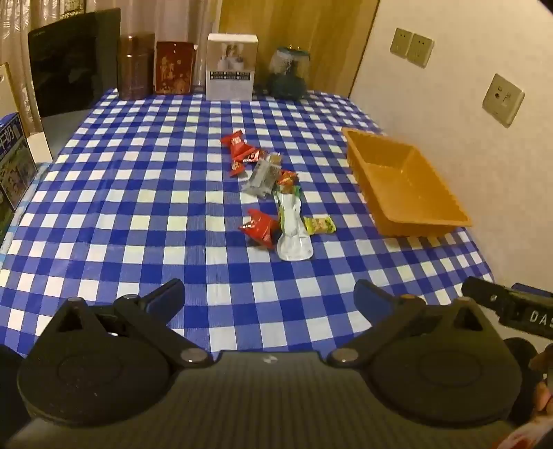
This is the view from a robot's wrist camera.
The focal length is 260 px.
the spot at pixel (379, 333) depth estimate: 2.7 inches
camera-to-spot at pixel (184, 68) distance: 23.5 inches
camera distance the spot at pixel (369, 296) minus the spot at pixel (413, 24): -14.7 inches
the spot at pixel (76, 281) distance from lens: 9.8 inches
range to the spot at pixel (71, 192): 13.4 inches
